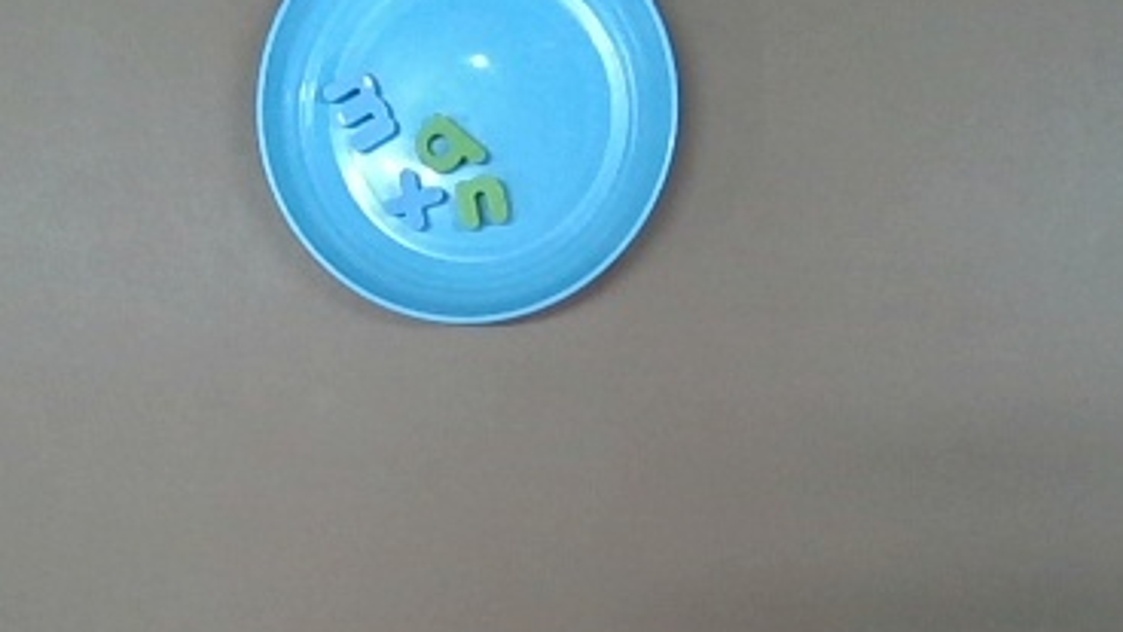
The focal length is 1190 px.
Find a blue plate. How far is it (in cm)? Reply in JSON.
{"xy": [465, 80], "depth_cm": 57.5}
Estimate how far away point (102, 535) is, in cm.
62.1
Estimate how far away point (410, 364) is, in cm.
59.9
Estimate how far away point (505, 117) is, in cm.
57.6
